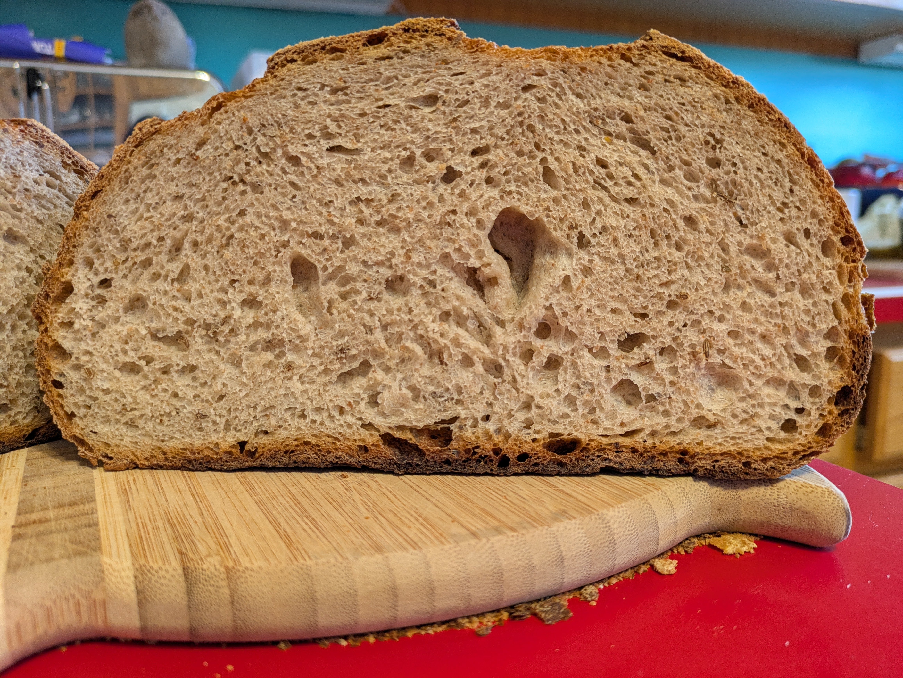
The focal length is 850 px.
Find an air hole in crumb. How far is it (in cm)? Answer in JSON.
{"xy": [517, 245], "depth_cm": 22.4}
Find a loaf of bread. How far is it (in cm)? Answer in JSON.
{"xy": [464, 272], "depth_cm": 22.0}
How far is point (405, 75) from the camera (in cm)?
21.5
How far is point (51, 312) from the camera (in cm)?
21.7
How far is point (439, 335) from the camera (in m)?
0.218
